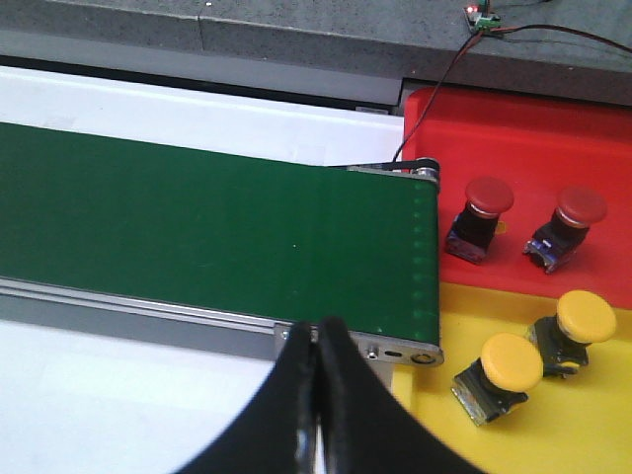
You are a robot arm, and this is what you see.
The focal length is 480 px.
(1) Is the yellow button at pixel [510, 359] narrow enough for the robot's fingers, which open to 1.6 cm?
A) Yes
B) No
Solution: B) No
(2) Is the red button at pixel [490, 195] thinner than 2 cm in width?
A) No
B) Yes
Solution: A) No
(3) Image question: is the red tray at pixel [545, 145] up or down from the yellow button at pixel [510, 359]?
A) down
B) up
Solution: B) up
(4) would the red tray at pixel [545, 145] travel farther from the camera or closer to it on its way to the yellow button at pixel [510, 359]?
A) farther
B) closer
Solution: B) closer
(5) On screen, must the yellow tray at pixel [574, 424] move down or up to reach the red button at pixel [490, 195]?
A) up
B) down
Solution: A) up
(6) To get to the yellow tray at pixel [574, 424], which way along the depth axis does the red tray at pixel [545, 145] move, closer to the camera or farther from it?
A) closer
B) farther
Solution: A) closer
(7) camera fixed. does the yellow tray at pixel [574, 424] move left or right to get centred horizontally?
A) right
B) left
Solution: B) left
